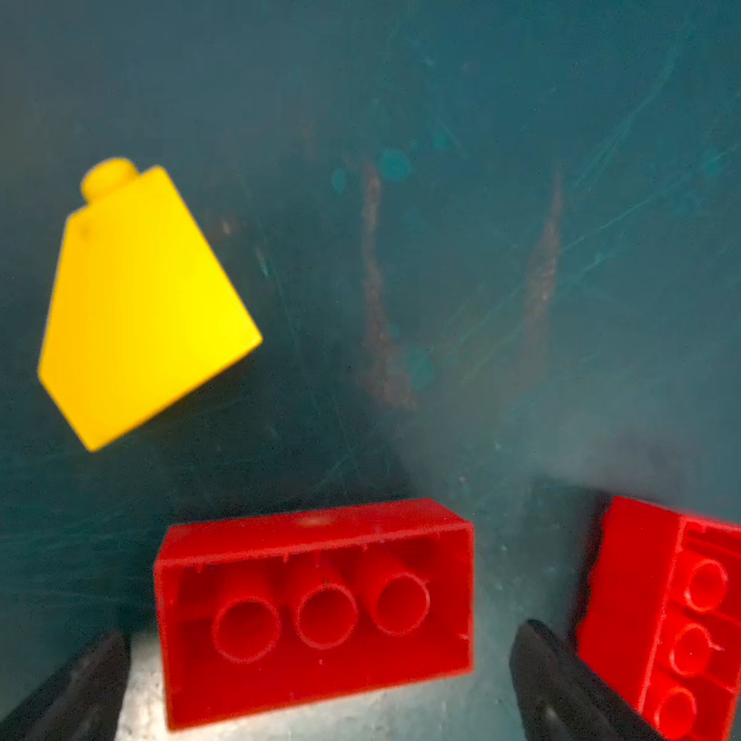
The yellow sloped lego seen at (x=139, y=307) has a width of 2.9 cm.
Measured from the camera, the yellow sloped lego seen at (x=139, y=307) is 6.4 cm away.
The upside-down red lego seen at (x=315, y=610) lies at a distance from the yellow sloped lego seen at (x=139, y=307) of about 6.4 cm.
